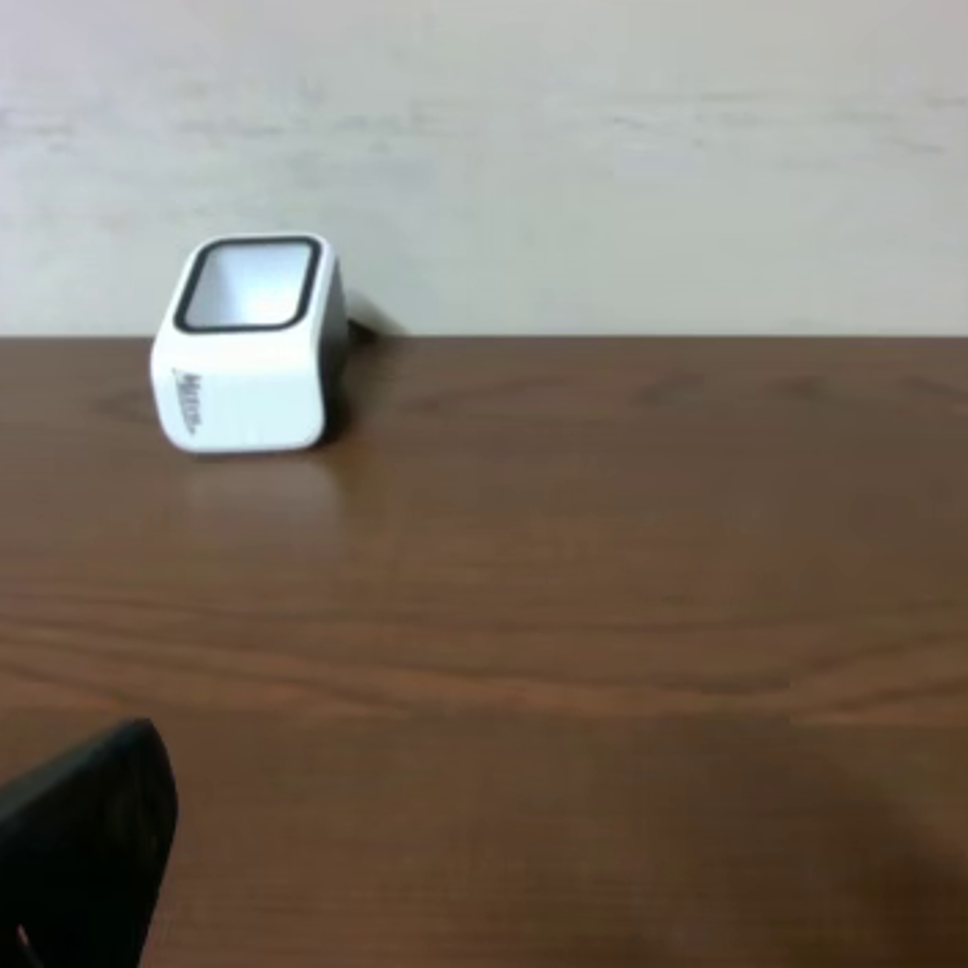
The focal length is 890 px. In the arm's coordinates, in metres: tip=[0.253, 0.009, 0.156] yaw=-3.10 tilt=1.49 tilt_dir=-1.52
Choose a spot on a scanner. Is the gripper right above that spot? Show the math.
Scanner: pixel (245, 344)
Spot straight below the gripper: below the image
Gap right in the image ≈ -0.191 m
Gap up in the image ≈ 0.361 m
Image right, in the arm's axes = (cos(yaw), sin(yaw)) = (cos(-3.10), sin(-3.10)) = (-0.999, -0.042)
Image up, in the arm's axes = (-sin(yaw), cos(yaw)) = (0.042, -0.999)
Move = gap right × image right + gap up × image up = -0.191 × (-0.999, -0.042) + 0.361 × (0.042, -0.999) = (0.206, -0.353) m
Goal = tip + move = (0.253, 0.009) + (0.206, -0.353) = (0.459, -0.344) m
Length of the move = √(0.206² + (-0.353)²) = 0.409 m
Lined up (within 0.02 m)? 0.409 ≥ 0.02, so no
